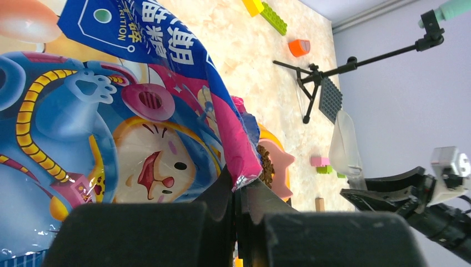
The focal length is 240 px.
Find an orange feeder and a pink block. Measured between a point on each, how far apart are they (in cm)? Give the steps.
Orange feeder: at (300, 45), depth ~ 63.6 cm
Pink block: at (319, 161), depth ~ 65.2 cm
Difference across the image ~ 31.4 cm
Depth difference = 65.2 - 63.6 = 1.6 cm
Straight-line distance = sqrt(difference across the image**2 + depth difference**2) = sqrt(31.4**2 + 1.6**2) = 31.4 cm
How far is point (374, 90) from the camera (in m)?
0.845
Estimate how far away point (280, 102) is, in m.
0.596
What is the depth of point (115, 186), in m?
0.164
